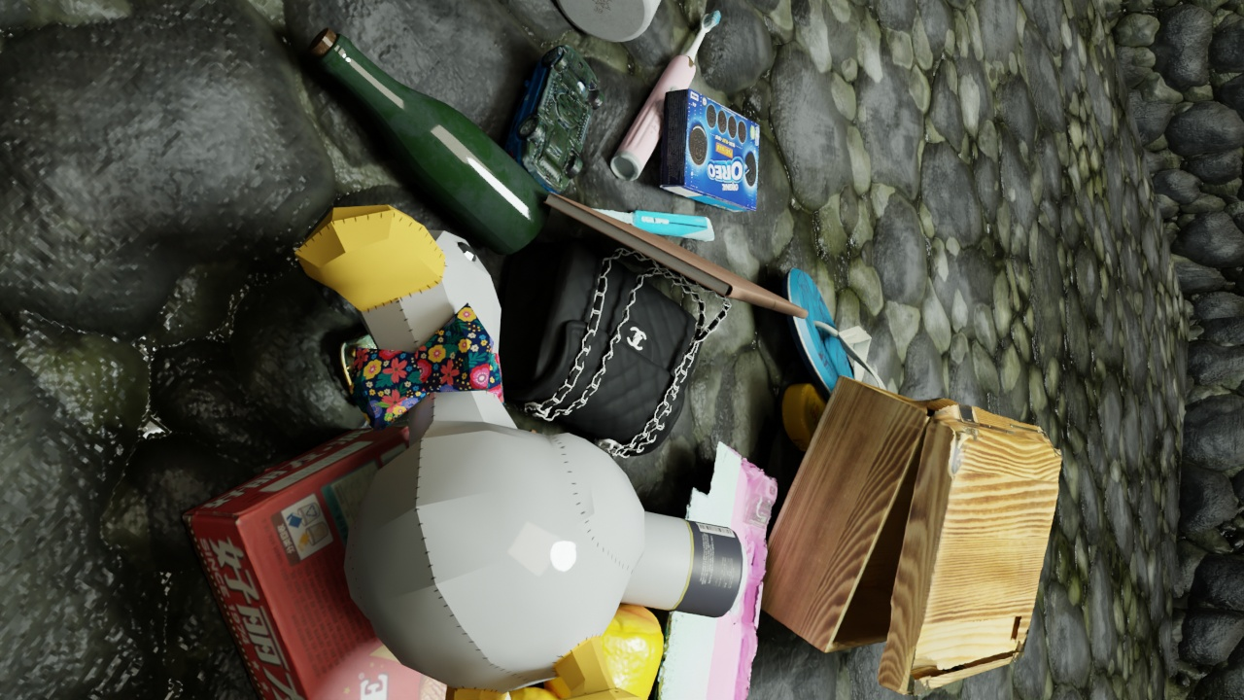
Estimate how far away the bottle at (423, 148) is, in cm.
55.3
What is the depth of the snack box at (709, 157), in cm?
78.9
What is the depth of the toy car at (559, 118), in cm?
64.1
